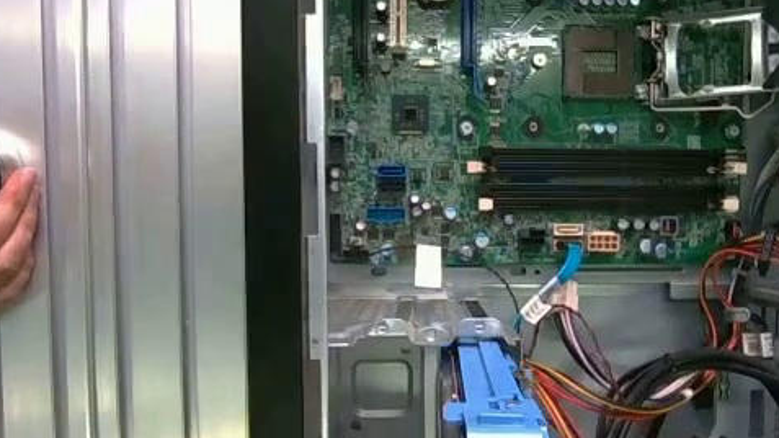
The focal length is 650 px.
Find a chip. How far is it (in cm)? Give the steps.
Location: (598, 54)
Edges: (564, 62), (634, 62)
Size in the image = 634 − 564 = 70 px
Physical size ≈ 4.1 cm
Distance from the camera = focal length × physical size ÷ size in the image = 650 × 4.1 ÷ 70 = 38.1 cm
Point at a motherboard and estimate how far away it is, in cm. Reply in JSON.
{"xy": [503, 2], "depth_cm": 36.9}
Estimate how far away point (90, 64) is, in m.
0.38
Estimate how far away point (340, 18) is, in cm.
36.6
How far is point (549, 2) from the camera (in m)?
0.37
